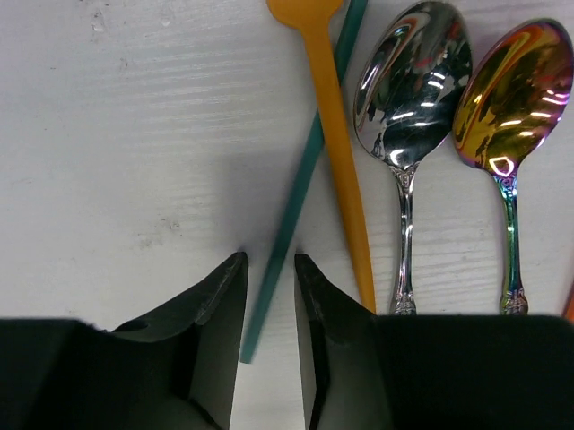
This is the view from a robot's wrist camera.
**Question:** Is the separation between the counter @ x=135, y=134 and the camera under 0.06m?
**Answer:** No

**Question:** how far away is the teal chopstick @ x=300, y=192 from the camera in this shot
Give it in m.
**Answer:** 0.131m

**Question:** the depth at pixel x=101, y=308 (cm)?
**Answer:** 16.3cm

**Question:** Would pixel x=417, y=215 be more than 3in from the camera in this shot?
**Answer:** Yes

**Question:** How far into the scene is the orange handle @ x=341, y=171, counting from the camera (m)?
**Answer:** 0.123m

